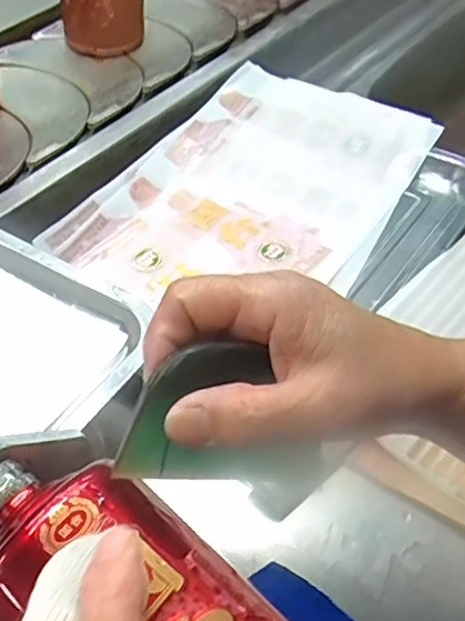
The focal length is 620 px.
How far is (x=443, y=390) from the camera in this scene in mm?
243

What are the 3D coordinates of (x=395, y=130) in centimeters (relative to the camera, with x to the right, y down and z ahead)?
(14.5, -15.9, 60.8)

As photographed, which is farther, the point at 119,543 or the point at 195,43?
the point at 195,43

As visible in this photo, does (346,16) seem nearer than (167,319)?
No

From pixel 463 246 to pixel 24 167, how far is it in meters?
0.37

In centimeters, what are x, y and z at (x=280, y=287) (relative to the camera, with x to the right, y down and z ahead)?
(1.7, -0.8, 23.5)

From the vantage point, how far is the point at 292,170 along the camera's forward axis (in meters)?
0.60

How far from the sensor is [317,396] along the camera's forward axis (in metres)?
0.22

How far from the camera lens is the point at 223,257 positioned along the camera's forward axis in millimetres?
523

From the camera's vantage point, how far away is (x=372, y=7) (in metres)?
0.85

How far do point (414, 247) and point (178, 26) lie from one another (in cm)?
41.7

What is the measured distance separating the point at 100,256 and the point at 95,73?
268 millimetres

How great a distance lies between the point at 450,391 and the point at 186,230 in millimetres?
333

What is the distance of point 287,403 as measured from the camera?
0.22m

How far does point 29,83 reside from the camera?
2.069 ft

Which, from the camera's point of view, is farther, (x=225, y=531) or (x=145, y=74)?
(x=145, y=74)

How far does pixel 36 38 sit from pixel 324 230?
0.43m

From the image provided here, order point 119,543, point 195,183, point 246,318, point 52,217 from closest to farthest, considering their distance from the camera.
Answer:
point 119,543 → point 246,318 → point 52,217 → point 195,183

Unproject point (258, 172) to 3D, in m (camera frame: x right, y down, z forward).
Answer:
(0.021, -0.122, 0.591)

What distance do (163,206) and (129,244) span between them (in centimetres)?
5.5

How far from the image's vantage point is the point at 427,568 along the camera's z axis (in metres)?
0.35

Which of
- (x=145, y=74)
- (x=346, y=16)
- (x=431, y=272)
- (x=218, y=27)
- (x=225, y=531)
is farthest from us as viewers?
(x=346, y=16)

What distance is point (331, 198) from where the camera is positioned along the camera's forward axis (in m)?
0.57
